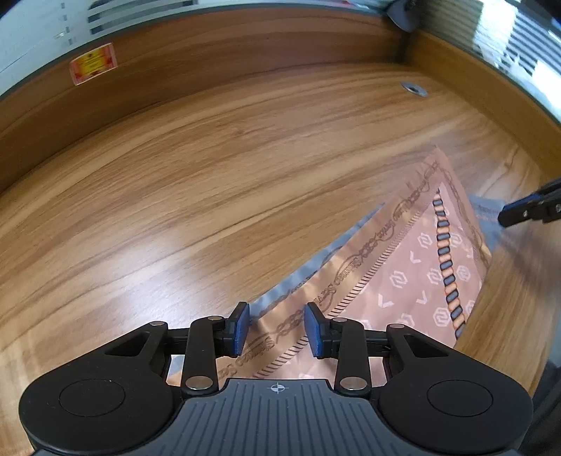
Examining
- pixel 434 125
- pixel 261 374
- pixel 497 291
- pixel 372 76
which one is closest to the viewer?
pixel 261 374

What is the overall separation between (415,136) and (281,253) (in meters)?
0.271

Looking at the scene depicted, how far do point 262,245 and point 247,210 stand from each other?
3.7cm

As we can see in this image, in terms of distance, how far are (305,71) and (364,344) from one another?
0.487 metres

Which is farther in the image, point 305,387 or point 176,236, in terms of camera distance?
point 176,236

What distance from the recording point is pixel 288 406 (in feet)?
0.161

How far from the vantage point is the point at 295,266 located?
20.2 centimetres

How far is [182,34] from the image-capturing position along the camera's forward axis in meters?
0.298

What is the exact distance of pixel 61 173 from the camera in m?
0.257

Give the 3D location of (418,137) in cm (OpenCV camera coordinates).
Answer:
(19.8, -13.9, 32.0)

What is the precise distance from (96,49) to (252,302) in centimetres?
40.7

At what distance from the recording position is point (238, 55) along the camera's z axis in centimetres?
37.4

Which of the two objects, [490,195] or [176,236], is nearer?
[176,236]

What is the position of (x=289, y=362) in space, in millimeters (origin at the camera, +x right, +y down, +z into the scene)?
(6, 82, 155)

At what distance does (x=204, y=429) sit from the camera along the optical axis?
0.131 ft

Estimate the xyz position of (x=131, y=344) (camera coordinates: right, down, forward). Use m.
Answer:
(-0.050, 0.037, 0.073)

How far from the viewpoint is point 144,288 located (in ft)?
0.602

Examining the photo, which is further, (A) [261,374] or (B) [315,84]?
(B) [315,84]

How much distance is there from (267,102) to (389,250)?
26.4 centimetres

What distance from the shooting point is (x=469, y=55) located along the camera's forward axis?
0.391 meters

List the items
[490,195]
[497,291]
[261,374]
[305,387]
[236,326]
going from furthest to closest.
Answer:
[490,195] > [497,291] > [261,374] > [236,326] > [305,387]

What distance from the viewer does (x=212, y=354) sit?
70 millimetres

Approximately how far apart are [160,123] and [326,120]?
22.5cm
